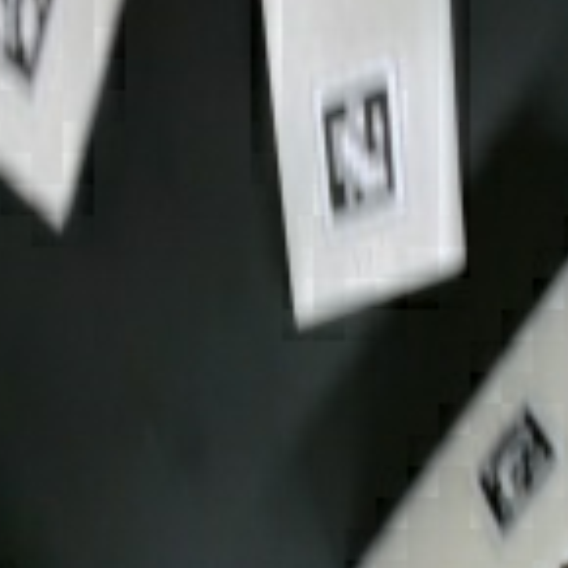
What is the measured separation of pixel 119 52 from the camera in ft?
0.633

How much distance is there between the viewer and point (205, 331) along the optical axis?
208 millimetres

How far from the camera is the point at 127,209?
0.658ft

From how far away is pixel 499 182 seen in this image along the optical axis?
0.683 ft

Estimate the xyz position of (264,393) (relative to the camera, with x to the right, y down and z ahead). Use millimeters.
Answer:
(-7, 21, 213)

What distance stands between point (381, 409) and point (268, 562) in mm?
51

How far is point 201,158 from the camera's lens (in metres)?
0.200

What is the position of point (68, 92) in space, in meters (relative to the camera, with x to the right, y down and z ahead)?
(-0.064, -0.032, 0.182)

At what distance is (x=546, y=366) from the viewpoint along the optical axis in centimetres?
20.1

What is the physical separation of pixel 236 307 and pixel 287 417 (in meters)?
0.029

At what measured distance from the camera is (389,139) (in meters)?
0.190

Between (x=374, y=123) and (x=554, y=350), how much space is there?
0.234 ft

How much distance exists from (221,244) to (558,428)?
10.8 cm

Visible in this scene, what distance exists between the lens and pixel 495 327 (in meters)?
0.215

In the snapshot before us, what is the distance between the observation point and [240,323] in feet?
0.685

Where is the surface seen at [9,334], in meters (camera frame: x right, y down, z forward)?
(-0.092, 0.010, 0.204)

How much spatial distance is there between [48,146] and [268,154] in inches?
2.67
